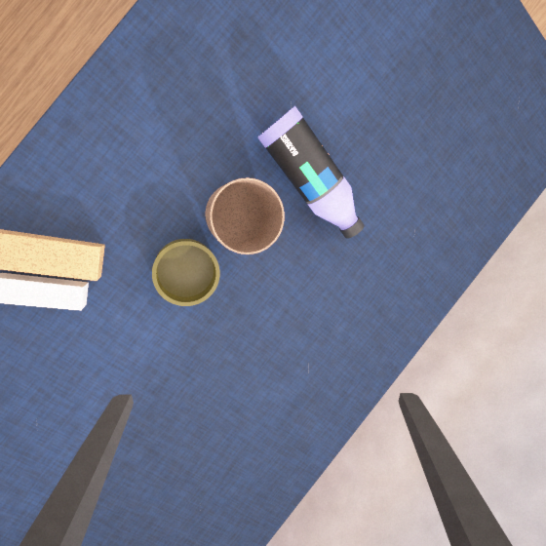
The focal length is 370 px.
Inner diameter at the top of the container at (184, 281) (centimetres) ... 6.9 centimetres
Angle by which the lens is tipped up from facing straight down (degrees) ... 18°
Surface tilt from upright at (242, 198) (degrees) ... 90°
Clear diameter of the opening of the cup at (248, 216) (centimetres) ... 7.8 centimetres
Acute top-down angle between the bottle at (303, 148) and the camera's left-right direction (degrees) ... 50°
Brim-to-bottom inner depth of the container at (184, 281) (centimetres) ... 2.7 centimetres
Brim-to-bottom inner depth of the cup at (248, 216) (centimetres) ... 7.8 centimetres
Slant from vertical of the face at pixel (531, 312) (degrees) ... 0°
